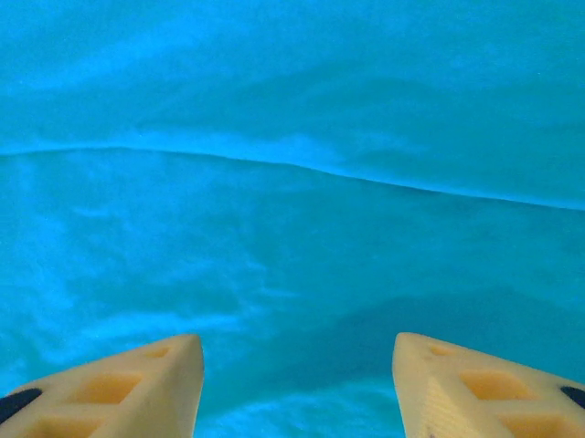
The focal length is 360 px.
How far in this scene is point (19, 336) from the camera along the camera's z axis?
17.0 cm

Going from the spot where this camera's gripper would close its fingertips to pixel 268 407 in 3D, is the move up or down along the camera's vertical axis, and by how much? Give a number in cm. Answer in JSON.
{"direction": "down", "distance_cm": 3.9}

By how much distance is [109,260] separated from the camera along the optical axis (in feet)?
0.51

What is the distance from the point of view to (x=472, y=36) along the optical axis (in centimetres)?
11.6

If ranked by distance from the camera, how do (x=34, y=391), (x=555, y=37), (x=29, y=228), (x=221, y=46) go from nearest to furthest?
(x=34, y=391), (x=555, y=37), (x=221, y=46), (x=29, y=228)

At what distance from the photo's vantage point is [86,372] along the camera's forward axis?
7.0 cm

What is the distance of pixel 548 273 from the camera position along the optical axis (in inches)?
4.44

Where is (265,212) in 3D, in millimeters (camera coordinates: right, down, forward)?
(-12, -1, 136)

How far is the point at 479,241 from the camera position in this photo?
0.12 metres

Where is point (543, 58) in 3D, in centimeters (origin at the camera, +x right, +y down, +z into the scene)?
(7.8, -5.0, 11.1)

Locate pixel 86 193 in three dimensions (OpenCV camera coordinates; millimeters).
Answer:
(-93, -10, 157)

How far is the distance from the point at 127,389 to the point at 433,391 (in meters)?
0.06

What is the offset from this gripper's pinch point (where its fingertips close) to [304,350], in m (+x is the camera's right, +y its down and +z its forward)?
(0.003, 0.016, 0.041)

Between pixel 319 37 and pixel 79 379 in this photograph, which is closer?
pixel 79 379

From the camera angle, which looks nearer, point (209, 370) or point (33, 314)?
point (209, 370)

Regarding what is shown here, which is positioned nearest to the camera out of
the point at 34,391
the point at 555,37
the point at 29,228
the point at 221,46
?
the point at 34,391

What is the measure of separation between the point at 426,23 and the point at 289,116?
0.06 m

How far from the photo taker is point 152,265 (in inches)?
5.89

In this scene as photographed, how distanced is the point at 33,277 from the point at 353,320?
5.88 inches

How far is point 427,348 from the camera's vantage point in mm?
80

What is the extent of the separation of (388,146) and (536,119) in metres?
0.05

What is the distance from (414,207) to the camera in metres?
0.12

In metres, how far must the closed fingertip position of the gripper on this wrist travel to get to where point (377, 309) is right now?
0.04

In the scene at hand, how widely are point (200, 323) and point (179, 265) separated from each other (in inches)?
1.00

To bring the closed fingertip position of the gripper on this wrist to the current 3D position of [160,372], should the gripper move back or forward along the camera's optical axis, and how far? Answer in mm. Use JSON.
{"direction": "back", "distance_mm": 24}

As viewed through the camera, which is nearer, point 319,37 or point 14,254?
point 319,37

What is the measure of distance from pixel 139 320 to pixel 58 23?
137 millimetres
